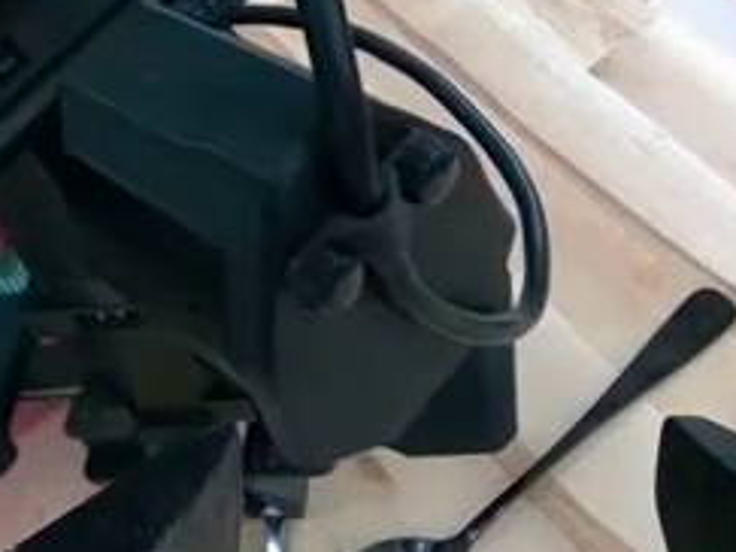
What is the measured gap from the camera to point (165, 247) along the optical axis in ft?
0.582

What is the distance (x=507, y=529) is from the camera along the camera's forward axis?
1.135 ft

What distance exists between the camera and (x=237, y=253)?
0.520ft

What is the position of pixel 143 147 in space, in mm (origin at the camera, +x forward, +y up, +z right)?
(168, 22, -38)

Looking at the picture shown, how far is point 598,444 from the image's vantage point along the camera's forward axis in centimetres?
35.4

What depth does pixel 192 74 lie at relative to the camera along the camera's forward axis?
170 millimetres

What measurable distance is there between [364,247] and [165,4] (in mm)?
62

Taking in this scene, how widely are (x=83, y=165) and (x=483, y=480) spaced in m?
0.217

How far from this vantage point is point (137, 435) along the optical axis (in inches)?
11.55

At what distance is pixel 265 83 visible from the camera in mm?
164

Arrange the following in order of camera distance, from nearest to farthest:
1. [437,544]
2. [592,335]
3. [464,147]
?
1. [464,147]
2. [437,544]
3. [592,335]

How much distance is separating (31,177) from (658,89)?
296mm

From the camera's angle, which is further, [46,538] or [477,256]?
[477,256]

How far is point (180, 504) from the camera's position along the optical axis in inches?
3.30

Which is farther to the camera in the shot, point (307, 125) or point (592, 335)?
point (592, 335)

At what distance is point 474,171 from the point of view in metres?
0.179

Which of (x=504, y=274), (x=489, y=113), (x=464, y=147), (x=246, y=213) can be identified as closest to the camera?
(x=246, y=213)

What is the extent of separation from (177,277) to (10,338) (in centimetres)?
14.8

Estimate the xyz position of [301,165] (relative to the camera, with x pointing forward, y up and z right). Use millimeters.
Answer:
(153, 17, -10)

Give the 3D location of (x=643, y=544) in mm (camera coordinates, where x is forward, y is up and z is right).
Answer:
(335, -92, 94)

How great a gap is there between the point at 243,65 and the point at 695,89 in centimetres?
30.1

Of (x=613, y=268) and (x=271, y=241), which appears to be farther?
(x=613, y=268)

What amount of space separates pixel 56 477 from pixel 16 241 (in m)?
0.182
